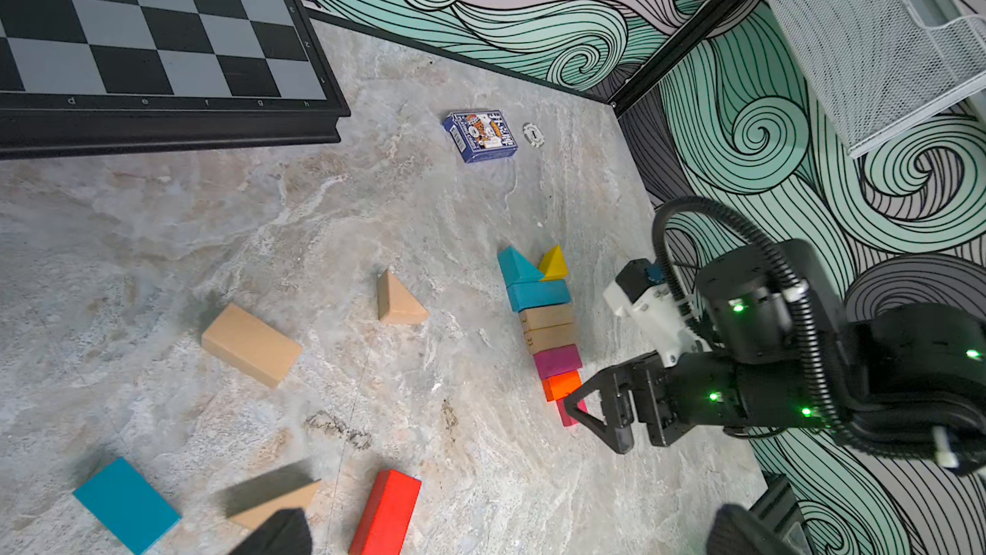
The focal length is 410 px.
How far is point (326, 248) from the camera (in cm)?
38.2
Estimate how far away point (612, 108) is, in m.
0.81
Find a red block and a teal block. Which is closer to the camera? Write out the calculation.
Red block: at (376, 544), depth ≈ 29.8 cm
Teal block: at (535, 294), depth ≈ 49.6 cm
Depths: 29.8 < 49.6
Closer to the camera: red block
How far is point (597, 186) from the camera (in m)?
0.68
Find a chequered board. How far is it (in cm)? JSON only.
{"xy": [79, 11], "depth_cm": 29.9}
